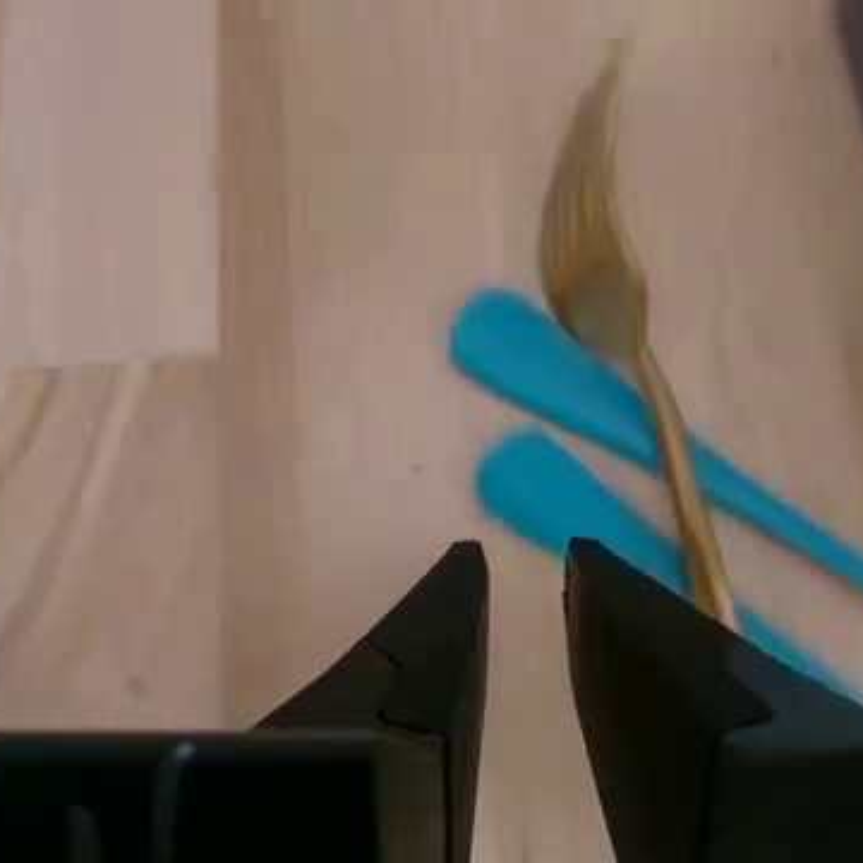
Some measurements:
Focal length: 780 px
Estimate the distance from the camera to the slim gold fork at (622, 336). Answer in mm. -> about 150 millimetres
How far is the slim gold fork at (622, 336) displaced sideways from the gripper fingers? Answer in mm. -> 20 millimetres to the right
